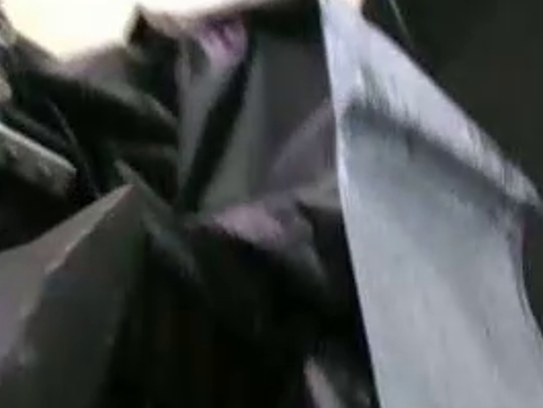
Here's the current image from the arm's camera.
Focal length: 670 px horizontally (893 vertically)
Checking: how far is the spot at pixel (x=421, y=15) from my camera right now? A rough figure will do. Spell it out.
thirty-nine centimetres

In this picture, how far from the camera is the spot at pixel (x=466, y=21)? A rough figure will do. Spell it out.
thirty-eight centimetres

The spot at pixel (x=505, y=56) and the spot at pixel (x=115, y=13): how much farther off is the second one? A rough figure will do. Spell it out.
twenty centimetres

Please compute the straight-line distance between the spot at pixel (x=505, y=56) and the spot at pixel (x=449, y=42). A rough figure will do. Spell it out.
three centimetres

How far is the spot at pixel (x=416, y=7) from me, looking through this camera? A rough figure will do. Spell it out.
thirty-nine centimetres

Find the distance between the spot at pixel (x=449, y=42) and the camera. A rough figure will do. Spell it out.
thirty-eight centimetres

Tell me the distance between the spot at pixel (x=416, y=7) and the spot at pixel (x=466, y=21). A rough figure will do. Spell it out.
three centimetres

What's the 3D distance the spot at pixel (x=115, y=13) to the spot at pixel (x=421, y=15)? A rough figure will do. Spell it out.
twenty-eight centimetres

